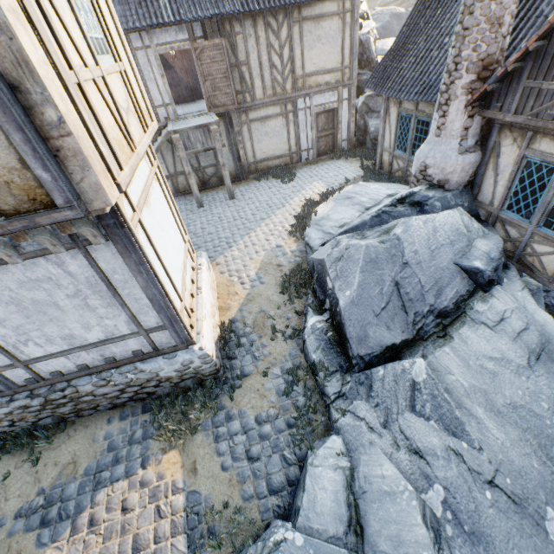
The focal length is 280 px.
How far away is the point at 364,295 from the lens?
542 cm

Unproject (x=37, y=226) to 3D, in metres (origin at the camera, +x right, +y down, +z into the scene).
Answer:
(-2.29, -0.48, 2.64)

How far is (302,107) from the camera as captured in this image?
1243 centimetres

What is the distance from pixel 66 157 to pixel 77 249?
4.74 ft

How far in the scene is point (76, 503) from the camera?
4.36 metres

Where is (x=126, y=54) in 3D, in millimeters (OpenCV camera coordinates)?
(-2550, -3785, 4703)

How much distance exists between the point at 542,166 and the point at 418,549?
22.9 ft

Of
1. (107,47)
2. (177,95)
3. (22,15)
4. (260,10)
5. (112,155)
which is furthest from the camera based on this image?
(177,95)

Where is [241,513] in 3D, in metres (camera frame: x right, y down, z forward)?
(-0.48, 3.22, 3.76)

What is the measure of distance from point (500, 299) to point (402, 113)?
23.7 ft

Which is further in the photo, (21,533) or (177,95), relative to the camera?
(177,95)

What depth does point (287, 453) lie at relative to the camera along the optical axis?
4477mm

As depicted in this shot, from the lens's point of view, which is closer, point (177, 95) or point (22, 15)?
point (22, 15)

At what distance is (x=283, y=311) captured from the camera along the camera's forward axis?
6.78 metres

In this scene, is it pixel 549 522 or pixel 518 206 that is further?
pixel 518 206

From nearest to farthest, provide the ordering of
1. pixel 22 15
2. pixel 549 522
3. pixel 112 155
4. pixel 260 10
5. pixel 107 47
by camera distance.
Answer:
pixel 22 15 < pixel 112 155 < pixel 549 522 < pixel 107 47 < pixel 260 10

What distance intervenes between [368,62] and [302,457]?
61.6ft

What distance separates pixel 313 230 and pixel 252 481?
6478 mm

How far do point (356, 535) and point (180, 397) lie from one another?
3512 mm

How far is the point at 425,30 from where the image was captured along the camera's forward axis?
28.9ft

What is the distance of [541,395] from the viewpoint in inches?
178

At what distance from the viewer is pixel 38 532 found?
4145mm

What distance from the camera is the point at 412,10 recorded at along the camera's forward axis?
9477mm
